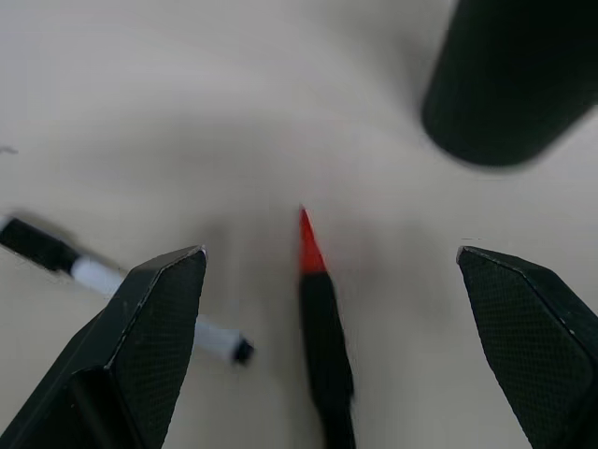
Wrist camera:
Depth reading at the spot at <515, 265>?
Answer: 7.9 cm.
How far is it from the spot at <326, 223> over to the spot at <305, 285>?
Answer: 2.8 cm.
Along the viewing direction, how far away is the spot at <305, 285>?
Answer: 13.7 cm.
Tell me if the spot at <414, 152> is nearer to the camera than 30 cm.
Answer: Yes.
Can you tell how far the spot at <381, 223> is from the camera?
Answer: 15.0 cm.
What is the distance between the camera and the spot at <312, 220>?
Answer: 15.0 cm.
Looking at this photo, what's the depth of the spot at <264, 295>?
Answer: 13.6 cm.
